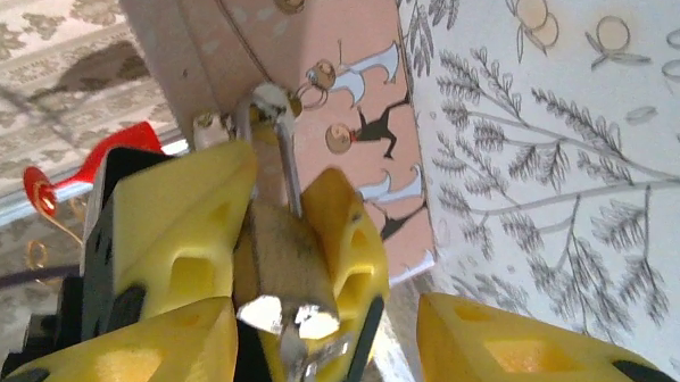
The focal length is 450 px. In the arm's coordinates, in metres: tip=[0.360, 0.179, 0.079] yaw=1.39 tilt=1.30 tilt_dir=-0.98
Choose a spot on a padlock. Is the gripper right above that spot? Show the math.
Padlock: at (279, 257)
Where the gripper would land: (592, 199)
Offset right in the image ≈ -0.016 m
Offset up in the image ≈ -0.002 m
Image right, in the arm's axes = (cos(yaw), sin(yaw)) = (cos(1.39), sin(1.39)) = (0.180, 0.984)
Image up, in the arm's axes = (-sin(yaw), cos(yaw)) = (-0.984, 0.180)
Move = offset right × image right + offset up × image up = -0.016 × (0.180, 0.984) + (-0.002) × (-0.984, 0.180) = (-0.001, -0.016) m
Target = tip + move = (0.360, 0.179) + (-0.001, -0.016) = (0.359, 0.163) m
Distance to move = √((-0.001)² + (-0.016)²) = 0.016 m
Lined up (within 0.02 m)? 0.016 < 0.02, so yes
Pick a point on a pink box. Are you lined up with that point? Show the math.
Pink box: at (296, 1)
Where the gripper would land: (592, 199)
Offset right in the image ≈ -0.089 m
Offset up in the image ≈ -0.011 m (measured parallel to the ground, though from here the point appears above the landing spot)
Image right, in the arm's axes = (cos(yaw), sin(yaw)) = (cos(1.39), sin(1.39)) = (0.180, 0.984)
Image up, in the arm's axes = (-sin(yaw), cos(yaw)) = (-0.984, 0.180)
Move = offset right × image right + offset up × image up = -0.089 × (0.180, 0.984) + (-0.011) × (-0.984, 0.180) = (-0.005, -0.090) m
Target = tip + move = (0.360, 0.179) + (-0.005, -0.090) = (0.355, 0.089) m
Distance to move = √((-0.005)² + (-0.090)²) = 0.090 m
Lined up (within 0.02 m)? 0.090 ≥ 0.02, so no
